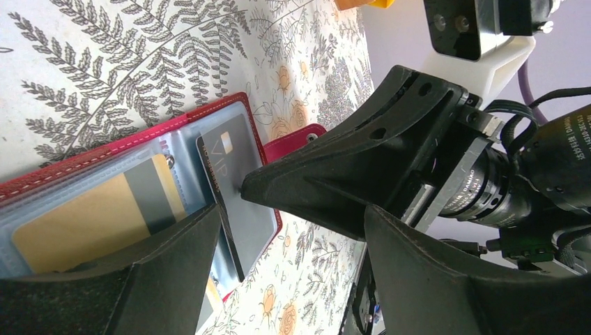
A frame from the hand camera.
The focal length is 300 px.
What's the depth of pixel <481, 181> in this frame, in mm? 184mm
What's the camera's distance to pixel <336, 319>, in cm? 33.8cm
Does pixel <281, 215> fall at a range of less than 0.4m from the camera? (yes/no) yes
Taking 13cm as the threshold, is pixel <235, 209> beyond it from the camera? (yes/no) yes
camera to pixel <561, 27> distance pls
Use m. 0.463m
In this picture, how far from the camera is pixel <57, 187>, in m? 0.095m
